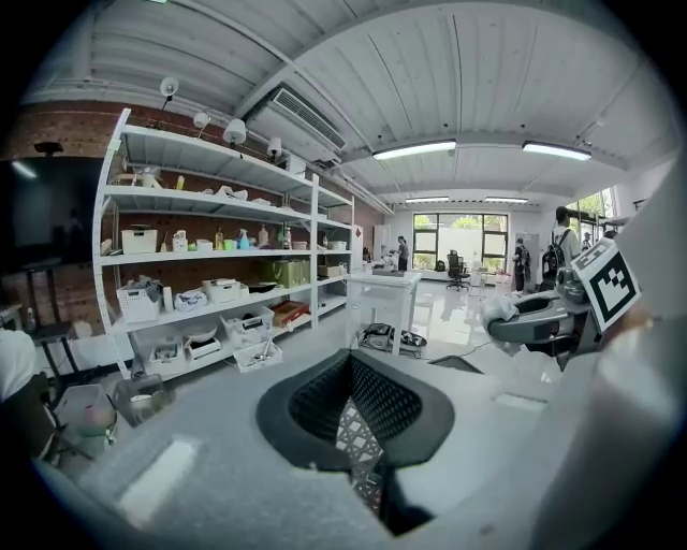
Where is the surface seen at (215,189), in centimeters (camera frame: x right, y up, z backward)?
(-135.7, 86.1, -133.8)

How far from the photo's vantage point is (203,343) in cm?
102.4

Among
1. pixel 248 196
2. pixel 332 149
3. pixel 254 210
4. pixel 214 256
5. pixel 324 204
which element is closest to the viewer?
pixel 214 256

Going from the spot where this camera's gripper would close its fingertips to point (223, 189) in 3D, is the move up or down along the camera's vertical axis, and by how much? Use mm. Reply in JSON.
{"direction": "up", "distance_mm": 709}

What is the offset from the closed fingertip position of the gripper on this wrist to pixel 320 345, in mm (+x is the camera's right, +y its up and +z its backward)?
(-260, -740, -1524)

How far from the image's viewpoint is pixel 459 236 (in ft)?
15.182

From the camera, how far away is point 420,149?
1.760 m

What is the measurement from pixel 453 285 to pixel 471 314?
2.120 m

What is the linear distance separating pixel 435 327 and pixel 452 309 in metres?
0.908

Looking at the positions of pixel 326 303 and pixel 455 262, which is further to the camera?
pixel 455 262

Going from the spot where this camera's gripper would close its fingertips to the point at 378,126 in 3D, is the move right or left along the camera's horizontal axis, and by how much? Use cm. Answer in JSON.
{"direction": "right", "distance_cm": 47.2}

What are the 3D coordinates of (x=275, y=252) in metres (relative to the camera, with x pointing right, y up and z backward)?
(-0.657, 0.174, -1.481)

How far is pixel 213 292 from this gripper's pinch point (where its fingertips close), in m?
1.400

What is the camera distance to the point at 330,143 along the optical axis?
1.905 metres

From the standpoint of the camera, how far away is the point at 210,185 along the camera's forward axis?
1.289 metres

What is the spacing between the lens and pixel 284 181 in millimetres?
1626

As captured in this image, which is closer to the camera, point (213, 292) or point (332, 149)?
point (213, 292)

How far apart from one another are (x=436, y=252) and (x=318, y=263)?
416.7 cm

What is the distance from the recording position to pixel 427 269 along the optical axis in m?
5.156

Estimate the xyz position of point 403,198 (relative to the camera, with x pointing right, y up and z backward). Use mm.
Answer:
(1814, 2246, -4584)

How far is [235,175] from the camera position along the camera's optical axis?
137.6 cm

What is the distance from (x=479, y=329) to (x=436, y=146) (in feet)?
8.331

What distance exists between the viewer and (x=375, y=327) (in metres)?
1.863

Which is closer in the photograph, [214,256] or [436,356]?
[214,256]

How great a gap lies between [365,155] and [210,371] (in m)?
3.476

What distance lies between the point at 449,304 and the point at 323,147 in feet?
11.655

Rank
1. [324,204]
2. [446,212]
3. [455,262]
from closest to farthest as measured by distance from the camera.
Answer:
[324,204] → [455,262] → [446,212]
